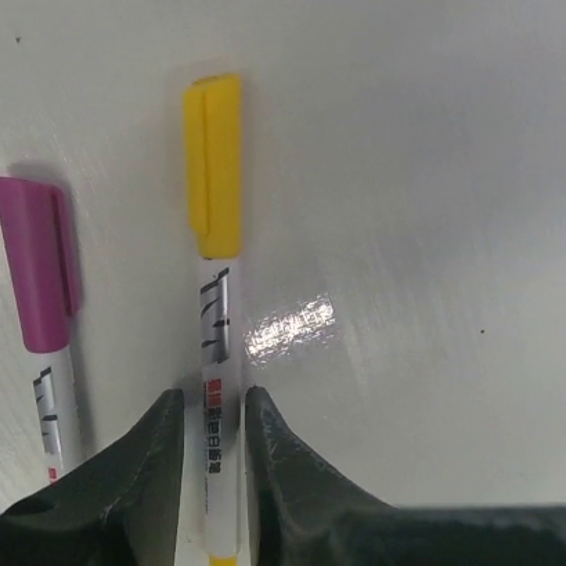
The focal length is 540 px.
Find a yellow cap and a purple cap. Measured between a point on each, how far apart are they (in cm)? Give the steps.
Yellow cap: at (212, 101), depth ≈ 11.8 cm
Purple cap: at (36, 227), depth ≈ 12.0 cm
Gap across the image ≈ 4.8 cm
Depth gap = 12.0 - 11.8 = 0.2 cm
Straight-line distance = sqrt(gap across the image^2 + depth gap^2) = sqrt(4.8^2 + 0.2^2) = 4.8 cm
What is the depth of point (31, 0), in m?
0.113
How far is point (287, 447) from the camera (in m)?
0.100
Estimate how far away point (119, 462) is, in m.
0.092
